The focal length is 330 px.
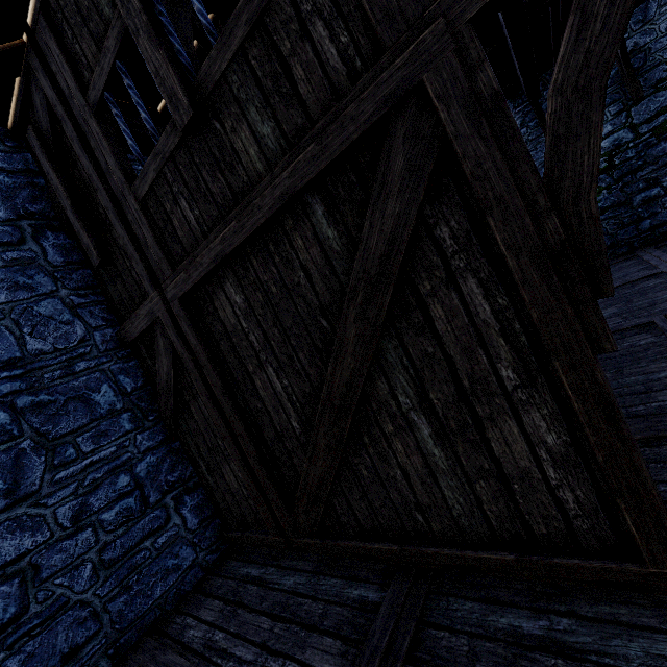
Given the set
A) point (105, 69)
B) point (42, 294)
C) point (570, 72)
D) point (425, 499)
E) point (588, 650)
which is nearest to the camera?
point (570, 72)

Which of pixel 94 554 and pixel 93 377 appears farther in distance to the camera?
pixel 93 377

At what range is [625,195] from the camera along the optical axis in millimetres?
9891

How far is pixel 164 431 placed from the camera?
425 centimetres

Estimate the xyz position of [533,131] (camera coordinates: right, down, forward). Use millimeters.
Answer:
(6368, -6434, 10641)

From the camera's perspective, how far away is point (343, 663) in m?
2.23

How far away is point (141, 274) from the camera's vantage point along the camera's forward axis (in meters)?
3.45

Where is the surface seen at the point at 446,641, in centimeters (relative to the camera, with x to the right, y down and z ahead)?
(71, 192, 208)

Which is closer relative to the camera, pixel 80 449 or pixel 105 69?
pixel 105 69

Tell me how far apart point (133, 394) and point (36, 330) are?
1.20 m

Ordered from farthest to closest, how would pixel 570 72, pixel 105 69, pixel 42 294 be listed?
pixel 42 294 > pixel 105 69 > pixel 570 72

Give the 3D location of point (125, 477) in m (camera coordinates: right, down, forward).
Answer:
(-2.37, 1.65, 3.80)

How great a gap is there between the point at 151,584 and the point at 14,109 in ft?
18.5

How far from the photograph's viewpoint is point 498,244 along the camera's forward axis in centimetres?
162

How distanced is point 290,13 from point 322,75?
0.39m

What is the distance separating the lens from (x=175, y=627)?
11.1ft

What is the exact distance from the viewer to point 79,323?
397cm

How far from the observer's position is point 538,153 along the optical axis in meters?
10.7

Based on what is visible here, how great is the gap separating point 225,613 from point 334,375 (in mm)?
2728

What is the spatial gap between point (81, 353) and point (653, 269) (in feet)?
35.1

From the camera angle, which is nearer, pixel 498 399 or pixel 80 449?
pixel 498 399

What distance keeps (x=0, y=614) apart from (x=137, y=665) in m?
1.25

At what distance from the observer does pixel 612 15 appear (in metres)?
1.23
